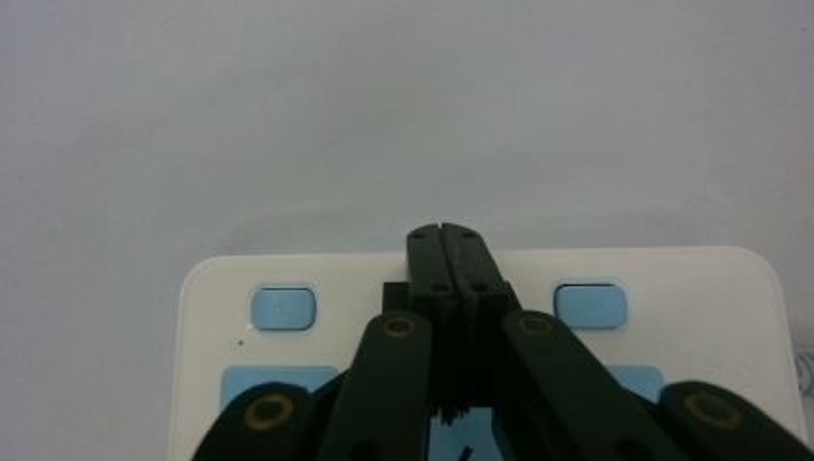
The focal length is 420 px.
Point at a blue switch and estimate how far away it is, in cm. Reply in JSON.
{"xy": [283, 306], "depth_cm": 11.8}
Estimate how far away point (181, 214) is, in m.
0.157
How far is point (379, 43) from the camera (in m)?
0.163
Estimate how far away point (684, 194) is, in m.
0.146
